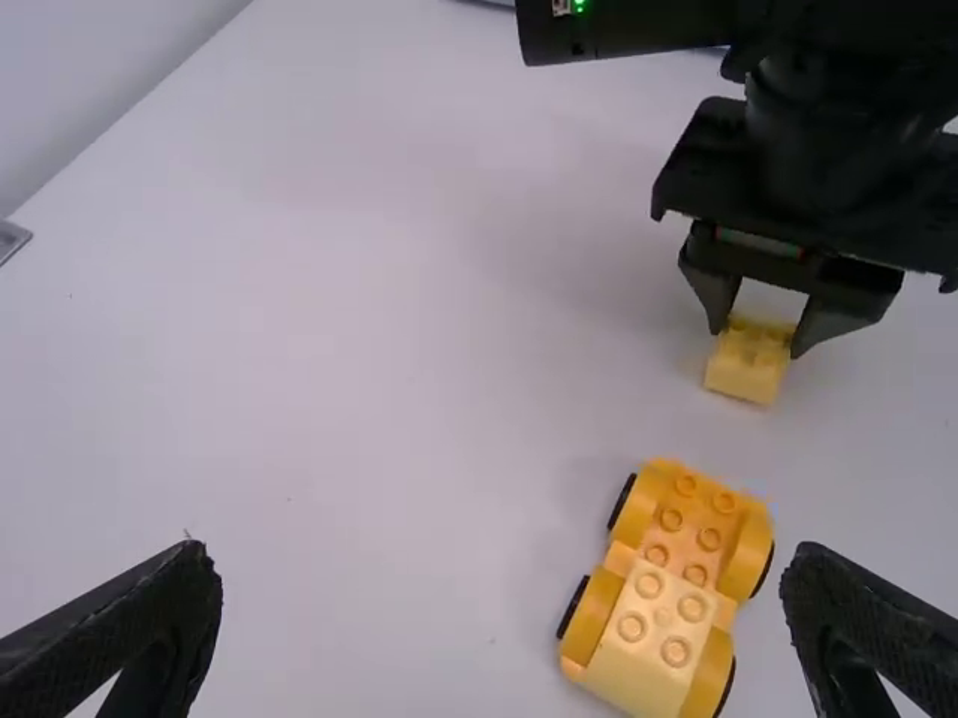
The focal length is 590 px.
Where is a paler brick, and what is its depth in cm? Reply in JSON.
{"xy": [645, 639], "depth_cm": 19.8}
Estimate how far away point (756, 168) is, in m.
0.199
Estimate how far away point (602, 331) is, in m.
0.306
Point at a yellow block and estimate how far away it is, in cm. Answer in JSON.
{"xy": [746, 371], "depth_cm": 26.8}
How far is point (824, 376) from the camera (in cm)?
28.5
